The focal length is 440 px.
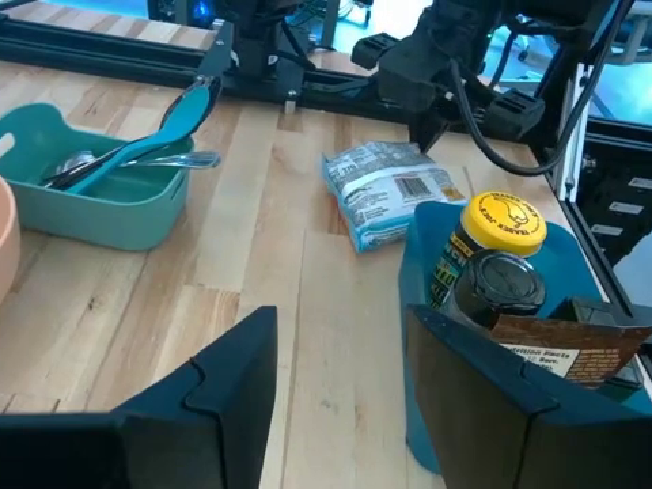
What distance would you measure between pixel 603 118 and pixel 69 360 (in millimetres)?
680

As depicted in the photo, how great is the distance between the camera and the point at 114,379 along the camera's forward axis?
271 mm

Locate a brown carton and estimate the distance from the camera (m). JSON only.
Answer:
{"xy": [577, 356], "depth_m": 0.217}

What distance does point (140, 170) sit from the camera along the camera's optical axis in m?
0.383

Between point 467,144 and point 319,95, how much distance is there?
19.1 centimetres

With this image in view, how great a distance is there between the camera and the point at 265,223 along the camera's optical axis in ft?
1.286

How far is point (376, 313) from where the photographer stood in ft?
1.126

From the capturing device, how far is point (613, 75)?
3.025 meters

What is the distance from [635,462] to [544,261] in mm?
341

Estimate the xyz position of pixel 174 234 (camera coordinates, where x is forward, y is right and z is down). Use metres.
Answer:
(0.364, -0.127, -0.009)

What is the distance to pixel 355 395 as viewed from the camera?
293 mm

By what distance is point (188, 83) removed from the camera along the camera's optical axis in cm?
52.7

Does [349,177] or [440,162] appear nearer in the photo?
[349,177]

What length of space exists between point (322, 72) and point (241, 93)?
0.391 feet

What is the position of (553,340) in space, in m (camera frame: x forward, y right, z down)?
(0.217, 0.111, 0.047)

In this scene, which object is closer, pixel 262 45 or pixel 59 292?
pixel 59 292

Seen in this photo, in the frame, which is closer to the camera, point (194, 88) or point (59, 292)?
point (59, 292)

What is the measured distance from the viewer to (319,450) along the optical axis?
264 mm

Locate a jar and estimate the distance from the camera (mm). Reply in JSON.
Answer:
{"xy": [499, 245], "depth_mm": 257}
